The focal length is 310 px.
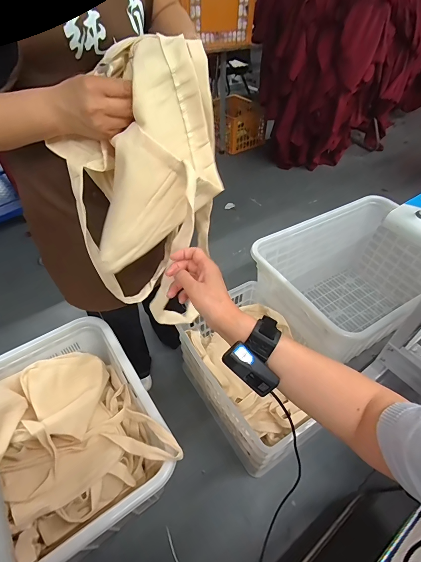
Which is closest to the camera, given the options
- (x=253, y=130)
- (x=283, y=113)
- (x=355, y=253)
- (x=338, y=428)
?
(x=338, y=428)

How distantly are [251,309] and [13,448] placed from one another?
77.7 cm

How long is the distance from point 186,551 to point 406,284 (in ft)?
4.310

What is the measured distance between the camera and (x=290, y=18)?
153.0 cm

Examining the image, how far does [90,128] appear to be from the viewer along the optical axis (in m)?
0.384

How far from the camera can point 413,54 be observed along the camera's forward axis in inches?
61.97

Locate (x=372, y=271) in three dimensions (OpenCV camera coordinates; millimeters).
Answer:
(775, -47, 1460)

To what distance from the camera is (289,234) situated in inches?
45.35

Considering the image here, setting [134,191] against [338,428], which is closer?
[338,428]

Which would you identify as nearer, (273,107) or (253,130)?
(273,107)

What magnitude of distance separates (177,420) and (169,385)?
12.4 centimetres

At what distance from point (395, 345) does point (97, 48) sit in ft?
3.577

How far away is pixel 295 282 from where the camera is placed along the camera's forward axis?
1.356m

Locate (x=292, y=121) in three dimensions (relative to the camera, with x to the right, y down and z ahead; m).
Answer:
(0.504, -0.982, 1.884)

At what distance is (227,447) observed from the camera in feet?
3.241

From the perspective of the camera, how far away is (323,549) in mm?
819

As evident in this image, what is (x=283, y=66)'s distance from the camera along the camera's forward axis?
1.687 m

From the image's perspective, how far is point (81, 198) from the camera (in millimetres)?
480

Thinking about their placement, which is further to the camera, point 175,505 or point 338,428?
point 175,505

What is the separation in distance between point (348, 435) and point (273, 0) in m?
2.025

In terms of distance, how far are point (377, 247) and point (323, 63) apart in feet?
3.235

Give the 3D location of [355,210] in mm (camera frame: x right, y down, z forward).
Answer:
(621, -302, 1310)

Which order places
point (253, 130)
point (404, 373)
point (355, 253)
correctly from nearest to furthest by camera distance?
point (404, 373)
point (355, 253)
point (253, 130)
